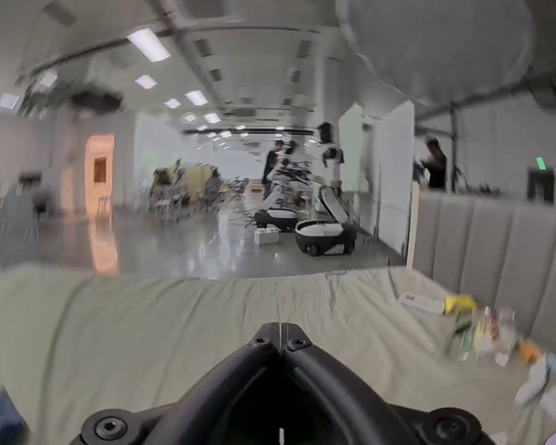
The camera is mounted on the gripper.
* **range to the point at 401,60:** 85.7 centimeters
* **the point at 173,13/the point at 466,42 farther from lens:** the point at 173,13
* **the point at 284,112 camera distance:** 520.3 centimeters
